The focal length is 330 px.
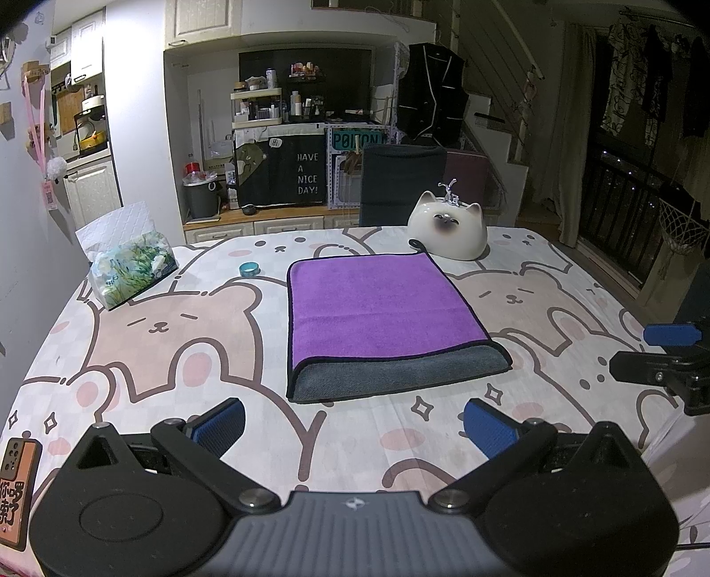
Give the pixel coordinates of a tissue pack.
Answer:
(129, 270)

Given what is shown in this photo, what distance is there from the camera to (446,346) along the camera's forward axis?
0.46 m

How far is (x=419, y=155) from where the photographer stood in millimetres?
1247

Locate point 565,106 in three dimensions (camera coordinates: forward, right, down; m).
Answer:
(2.079, 1.937, -2.002)

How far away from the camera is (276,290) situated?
55.6 cm

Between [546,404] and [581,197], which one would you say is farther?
[581,197]

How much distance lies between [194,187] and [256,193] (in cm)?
44.0

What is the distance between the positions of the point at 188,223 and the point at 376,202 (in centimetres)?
143.4

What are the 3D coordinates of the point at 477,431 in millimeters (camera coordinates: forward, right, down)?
(127, 52, 45)

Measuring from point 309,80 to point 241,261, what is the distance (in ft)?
5.83

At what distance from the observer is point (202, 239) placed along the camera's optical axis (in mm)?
2101

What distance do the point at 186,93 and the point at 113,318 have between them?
7.131 ft

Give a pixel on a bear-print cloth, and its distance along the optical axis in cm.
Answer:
(177, 337), 45.6 cm

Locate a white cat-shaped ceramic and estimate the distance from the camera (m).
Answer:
(448, 231), 0.634 m

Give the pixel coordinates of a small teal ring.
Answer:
[249,268]

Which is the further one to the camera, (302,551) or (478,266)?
(478,266)

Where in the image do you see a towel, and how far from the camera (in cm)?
(377, 306), 52.5 cm

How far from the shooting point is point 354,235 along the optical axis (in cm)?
73.1

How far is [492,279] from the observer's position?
24.16 inches

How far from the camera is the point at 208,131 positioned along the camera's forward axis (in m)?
2.00

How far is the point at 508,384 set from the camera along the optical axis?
41.1cm

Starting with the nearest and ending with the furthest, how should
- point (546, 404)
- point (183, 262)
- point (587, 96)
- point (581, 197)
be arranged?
point (546, 404) → point (183, 262) → point (587, 96) → point (581, 197)
